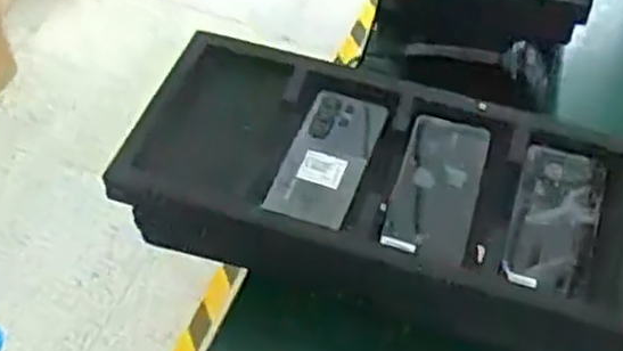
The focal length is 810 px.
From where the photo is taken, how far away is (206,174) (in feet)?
2.496

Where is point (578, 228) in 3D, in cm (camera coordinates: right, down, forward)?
(24.6, 4.9, 75.0)

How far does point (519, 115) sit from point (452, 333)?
24.3 cm

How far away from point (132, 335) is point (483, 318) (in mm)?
1069

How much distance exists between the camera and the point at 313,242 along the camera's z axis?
71.5 cm

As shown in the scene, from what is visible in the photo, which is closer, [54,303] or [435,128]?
[435,128]

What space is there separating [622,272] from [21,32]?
1.523 meters

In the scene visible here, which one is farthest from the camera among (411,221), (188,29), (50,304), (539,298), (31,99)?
(188,29)

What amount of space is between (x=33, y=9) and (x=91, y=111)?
28.4 cm

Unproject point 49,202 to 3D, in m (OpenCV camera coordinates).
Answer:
(-0.564, 0.058, 1.742)

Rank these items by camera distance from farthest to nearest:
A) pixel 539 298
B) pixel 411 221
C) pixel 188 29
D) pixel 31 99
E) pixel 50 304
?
pixel 188 29 > pixel 31 99 > pixel 50 304 > pixel 411 221 > pixel 539 298

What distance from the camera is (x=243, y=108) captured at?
834mm

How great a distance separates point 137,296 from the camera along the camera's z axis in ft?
5.459

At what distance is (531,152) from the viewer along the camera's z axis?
2.626 ft

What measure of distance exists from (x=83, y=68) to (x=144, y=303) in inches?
23.43

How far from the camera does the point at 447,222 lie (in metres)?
0.747

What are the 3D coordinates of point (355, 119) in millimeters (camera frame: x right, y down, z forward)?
(45, -57, 823)

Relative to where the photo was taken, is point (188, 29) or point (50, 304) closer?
point (50, 304)

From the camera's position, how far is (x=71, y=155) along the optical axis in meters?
1.807

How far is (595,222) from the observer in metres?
0.750

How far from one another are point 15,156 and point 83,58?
11.99 inches

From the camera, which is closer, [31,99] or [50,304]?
[50,304]

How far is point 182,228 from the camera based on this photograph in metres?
0.742
